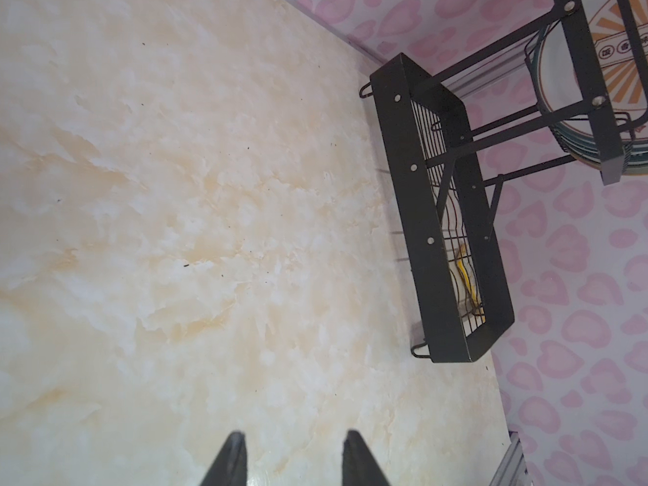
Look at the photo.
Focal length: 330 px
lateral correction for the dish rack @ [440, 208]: Right.
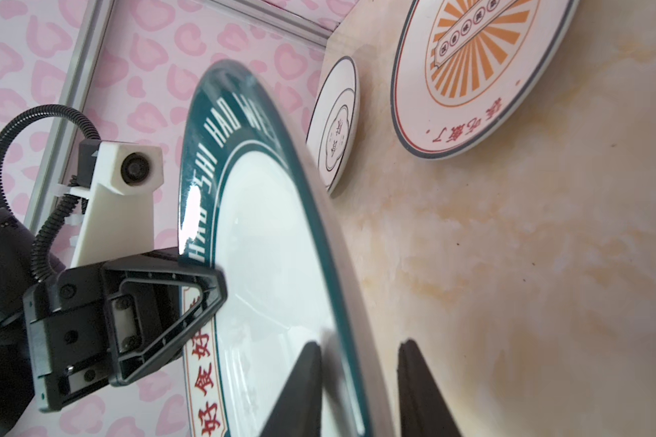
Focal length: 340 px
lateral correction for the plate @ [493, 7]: Right.
